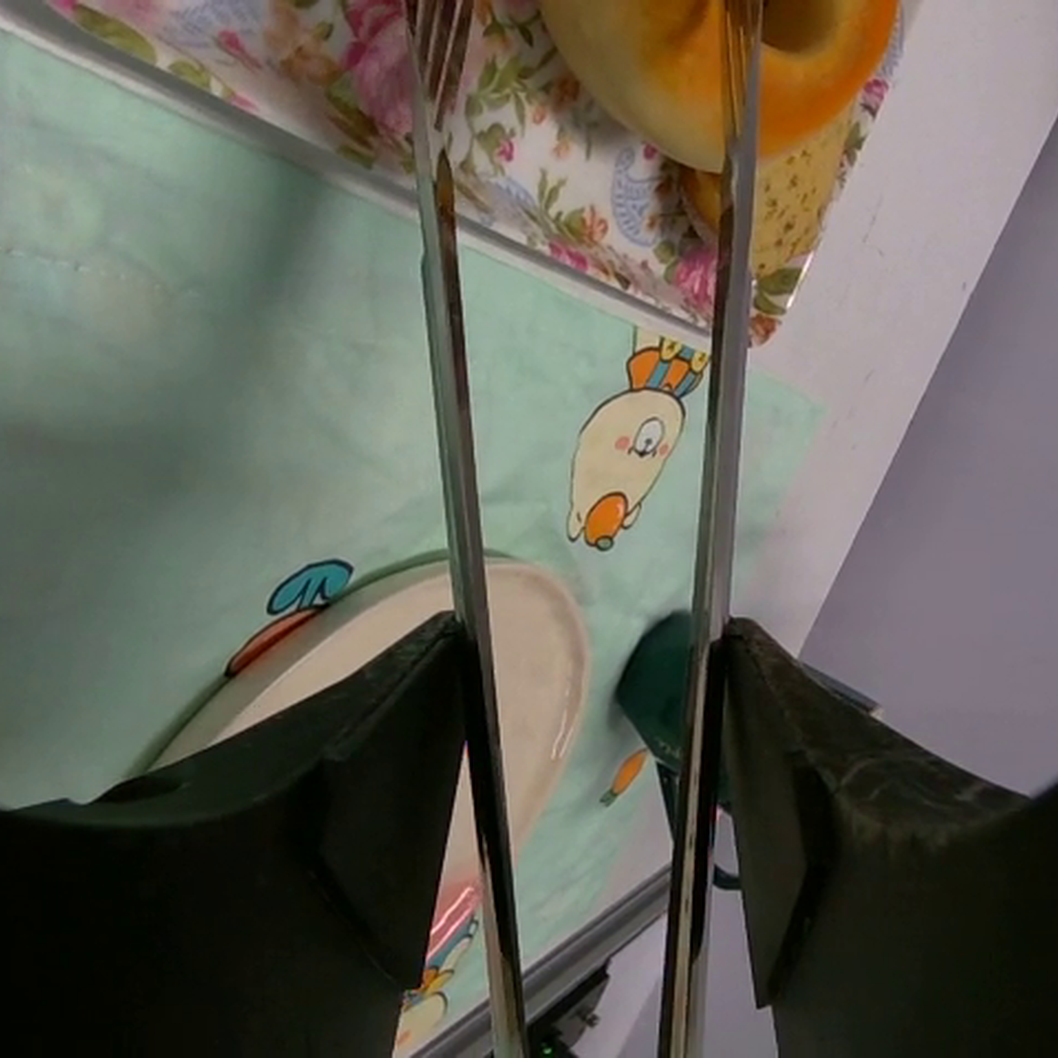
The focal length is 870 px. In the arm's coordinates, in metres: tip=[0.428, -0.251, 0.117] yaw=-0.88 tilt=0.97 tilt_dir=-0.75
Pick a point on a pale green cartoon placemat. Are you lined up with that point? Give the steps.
Pale green cartoon placemat: at (188, 435)
Spot straight below the gripper: (249, 444)
Error right in the picture: about -0.011 m
Error up in the picture: about 0.009 m
Picture right, in the arm's axes = (cos(yaw), sin(yaw)) = (cos(-0.88), sin(-0.88)) = (0.637, -0.771)
Picture up, in the arm's axes = (-sin(yaw), cos(yaw)) = (0.771, 0.637)
Move = error right * picture right + error up * picture up = -0.011 * (0.637, -0.771) + 0.009 * (0.771, 0.637) = (0.000, 0.014) m
Goal = tip + move = (0.428, -0.251) + (0.000, 0.014) = (0.428, -0.237) m
Length of the move = sqrt(0.000^2 + 0.014^2) = 0.014 m
Lined up (within 0.02 m)? 0.014 < 0.02, so yes
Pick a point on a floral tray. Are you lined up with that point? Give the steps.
Floral tray: at (560, 181)
Spot straight below the gripper: (249, 444)
Error right in the picture: about 0.105 m
Error up in the picture: about 0.022 m
Picture right, in the arm's axes = (cos(yaw), sin(yaw)) = (cos(-0.88), sin(-0.88)) = (0.637, -0.771)
Picture up, in the arm's axes = (-sin(yaw), cos(yaw)) = (0.771, 0.637)
Move = error right * picture right + error up * picture up = 0.105 * (0.637, -0.771) + 0.022 * (0.771, 0.637) = (0.084, -0.067) m
Goal = tip + move = (0.428, -0.251) + (0.084, -0.067) = (0.512, -0.318) m
Length of the move = sqrt(0.084^2 + (-0.067)^2) = 0.107 m
Lined up (within 0.02 m)? 0.107 >= 0.02, so no
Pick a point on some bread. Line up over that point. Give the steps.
Bread: at (644, 56)
Spot straight below the gripper: (249, 444)
Error right in the picture: about 0.094 m
Error up in the picture: about 0.061 m
Picture right, in the arm's axes = (cos(yaw), sin(yaw)) = (cos(-0.88), sin(-0.88)) = (0.637, -0.771)
Picture up, in the arm's axes = (-sin(yaw), cos(yaw)) = (0.771, 0.637)
Move = error right * picture right + error up * picture up = 0.094 * (0.637, -0.771) + 0.061 * (0.771, 0.637) = (0.107, -0.034) m
Goal = tip + move = (0.428, -0.251) + (0.107, -0.034) = (0.535, -0.285) m
Length of the move = sqrt(0.107^2 + (-0.034)^2) = 0.112 m
Lined up already (within 0.02 m)? 0.112 >= 0.02, so no
